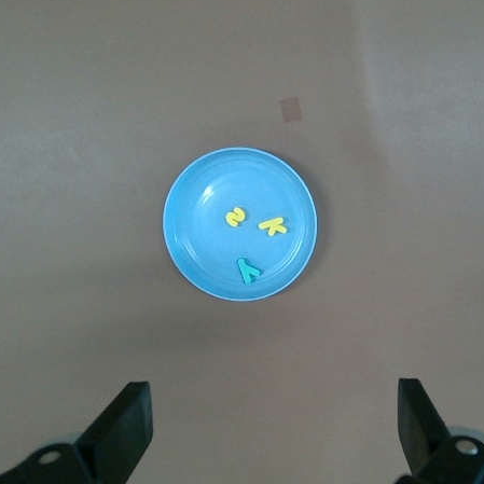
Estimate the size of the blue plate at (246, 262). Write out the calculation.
True span ~ 19.6 cm
Edge pixels: (163, 224), (316, 224)
Span in the image = 316 - 163 = 153 px
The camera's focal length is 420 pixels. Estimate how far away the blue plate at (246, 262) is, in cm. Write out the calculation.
Depth = focal length * true span / span in the image = 420 * 19.6 / 153 = 53.8 cm
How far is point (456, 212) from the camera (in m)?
0.55
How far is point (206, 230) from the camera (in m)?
0.55
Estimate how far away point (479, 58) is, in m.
0.52
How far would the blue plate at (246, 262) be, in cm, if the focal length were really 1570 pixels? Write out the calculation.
Depth = focal length * true span / span in the image = 1570 * 19.6 / 153 = 201.1 cm
